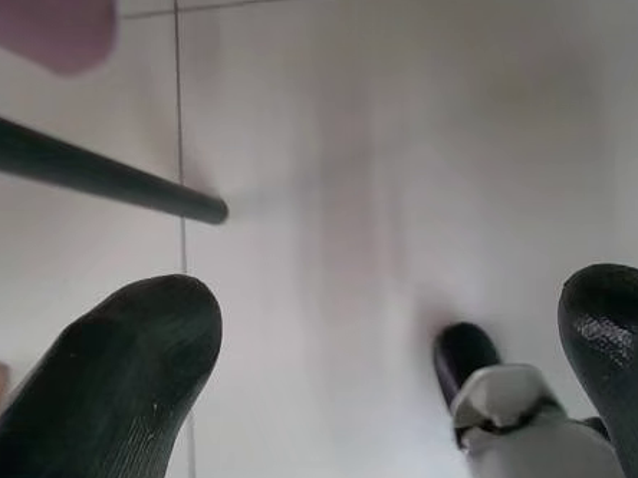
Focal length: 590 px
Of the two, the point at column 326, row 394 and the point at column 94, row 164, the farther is the point at column 326, row 394.
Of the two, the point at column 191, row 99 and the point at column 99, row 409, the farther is the point at column 191, row 99.
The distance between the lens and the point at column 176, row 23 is 73.8 centimetres.
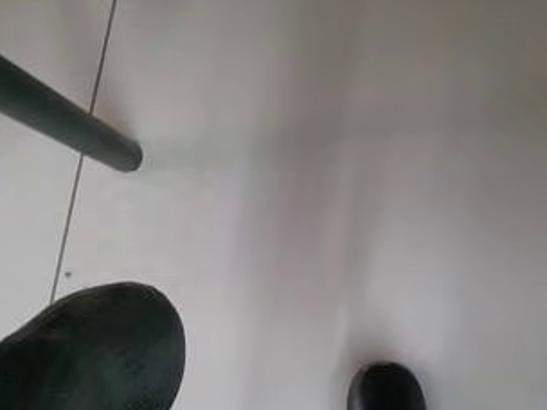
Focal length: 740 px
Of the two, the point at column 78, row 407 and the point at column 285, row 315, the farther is the point at column 285, row 315.
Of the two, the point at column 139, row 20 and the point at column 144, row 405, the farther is the point at column 139, row 20.
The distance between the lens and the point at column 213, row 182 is 70.3 centimetres.
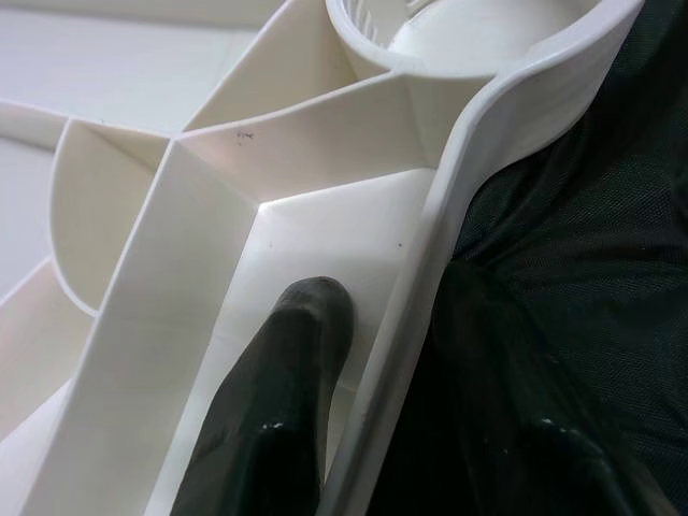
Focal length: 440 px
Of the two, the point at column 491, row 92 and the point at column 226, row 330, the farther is the point at column 226, row 330.
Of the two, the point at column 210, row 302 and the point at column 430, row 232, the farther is the point at column 210, row 302.
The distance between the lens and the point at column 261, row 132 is 10.4 centimetres.
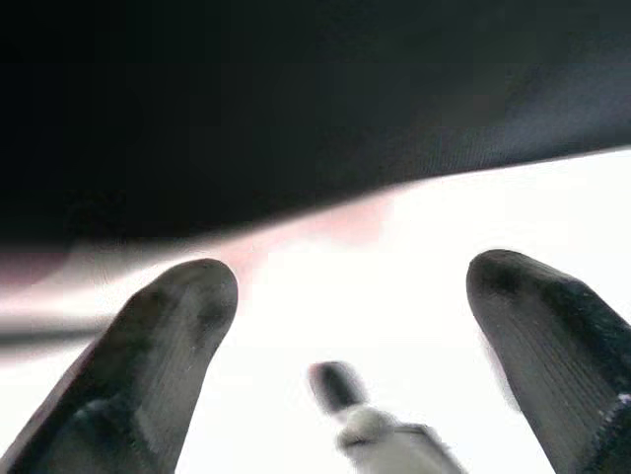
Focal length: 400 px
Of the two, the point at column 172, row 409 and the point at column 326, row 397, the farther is the point at column 326, row 397.
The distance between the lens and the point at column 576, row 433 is 6.4 centimetres.
